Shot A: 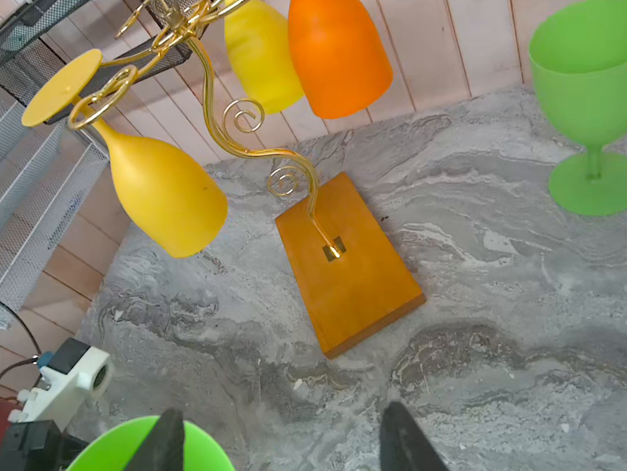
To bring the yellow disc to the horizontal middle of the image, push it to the right.
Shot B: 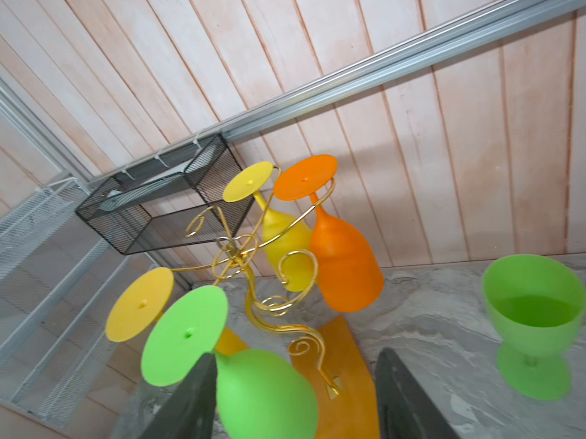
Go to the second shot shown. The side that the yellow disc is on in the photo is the left.
